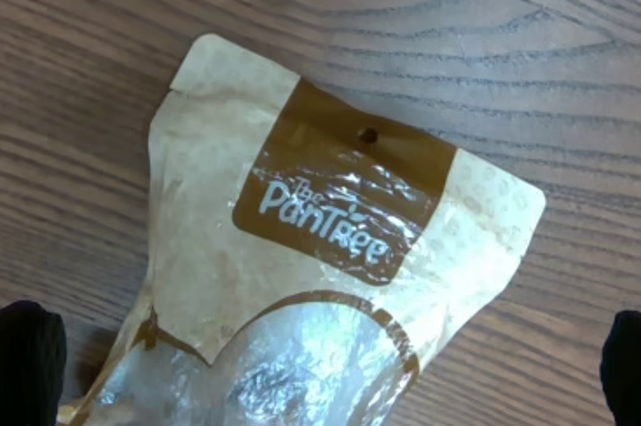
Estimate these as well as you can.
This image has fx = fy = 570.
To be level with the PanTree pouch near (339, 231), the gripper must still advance 0.108 m.
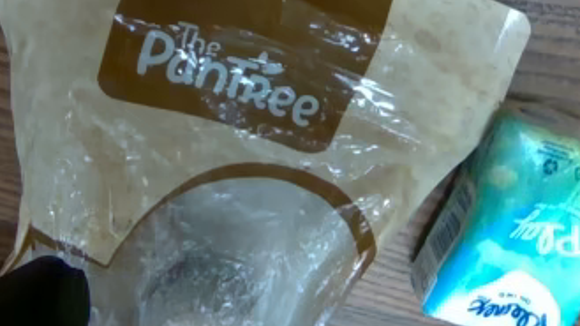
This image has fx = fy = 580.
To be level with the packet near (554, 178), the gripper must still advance 0.071 m.
